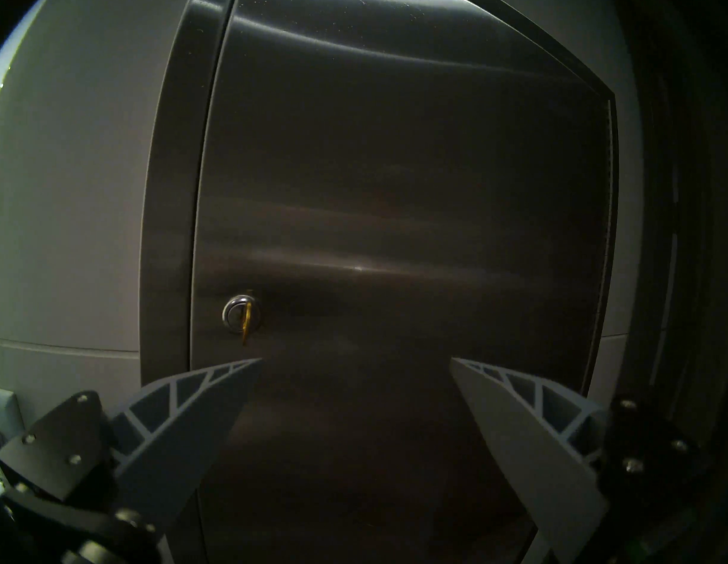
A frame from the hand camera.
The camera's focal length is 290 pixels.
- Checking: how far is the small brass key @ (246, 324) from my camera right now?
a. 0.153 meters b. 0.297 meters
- a
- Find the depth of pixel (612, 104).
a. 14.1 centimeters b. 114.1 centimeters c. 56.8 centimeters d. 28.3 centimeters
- d
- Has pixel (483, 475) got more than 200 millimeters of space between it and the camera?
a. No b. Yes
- b
